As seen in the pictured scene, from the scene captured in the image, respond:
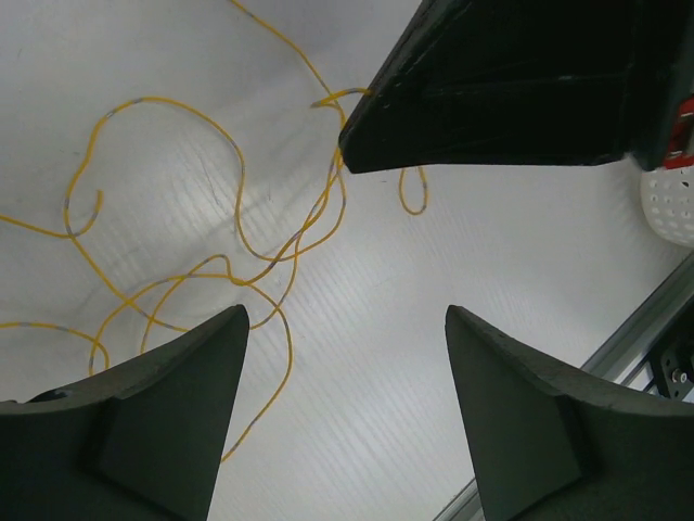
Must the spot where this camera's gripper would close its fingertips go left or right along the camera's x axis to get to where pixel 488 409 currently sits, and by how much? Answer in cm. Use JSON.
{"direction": "right", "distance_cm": 4.0}

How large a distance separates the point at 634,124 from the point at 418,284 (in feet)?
0.565

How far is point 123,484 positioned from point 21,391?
15.5 centimetres

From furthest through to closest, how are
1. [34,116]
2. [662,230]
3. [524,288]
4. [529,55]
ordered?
[662,230] → [524,288] → [34,116] → [529,55]

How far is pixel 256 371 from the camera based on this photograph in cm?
22.9

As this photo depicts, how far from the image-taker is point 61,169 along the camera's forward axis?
0.591 ft

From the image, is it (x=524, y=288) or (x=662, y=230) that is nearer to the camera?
(x=524, y=288)

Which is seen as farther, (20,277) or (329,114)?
(329,114)

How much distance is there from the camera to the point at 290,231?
8.91 inches

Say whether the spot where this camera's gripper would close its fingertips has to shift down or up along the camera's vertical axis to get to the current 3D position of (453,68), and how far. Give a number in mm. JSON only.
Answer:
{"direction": "up", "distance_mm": 69}

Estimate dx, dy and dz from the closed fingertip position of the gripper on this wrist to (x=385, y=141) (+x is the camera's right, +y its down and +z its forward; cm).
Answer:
(1.6, -5.6, -2.5)

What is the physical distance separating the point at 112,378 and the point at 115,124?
144 mm

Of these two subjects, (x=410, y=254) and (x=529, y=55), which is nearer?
(x=529, y=55)

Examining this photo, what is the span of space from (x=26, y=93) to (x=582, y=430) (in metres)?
0.220

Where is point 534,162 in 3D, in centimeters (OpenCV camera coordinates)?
(5.6, -3.2, 11.8)

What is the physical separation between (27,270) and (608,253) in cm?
39.8

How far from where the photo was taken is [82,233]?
187mm

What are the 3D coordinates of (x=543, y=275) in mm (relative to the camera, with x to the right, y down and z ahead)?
(157, 2, 314)

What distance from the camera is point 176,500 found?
91mm

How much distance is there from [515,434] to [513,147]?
0.246 feet

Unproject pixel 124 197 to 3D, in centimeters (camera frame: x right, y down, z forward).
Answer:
(-9.7, -3.5, 19.1)

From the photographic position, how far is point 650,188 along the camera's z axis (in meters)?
0.335

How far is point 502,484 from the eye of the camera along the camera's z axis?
9.5 cm

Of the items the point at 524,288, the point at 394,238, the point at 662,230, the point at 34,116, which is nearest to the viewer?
the point at 34,116

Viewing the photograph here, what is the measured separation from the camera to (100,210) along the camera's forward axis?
0.188m

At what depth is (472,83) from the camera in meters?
0.105

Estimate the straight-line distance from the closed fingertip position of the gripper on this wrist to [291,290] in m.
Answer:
0.085
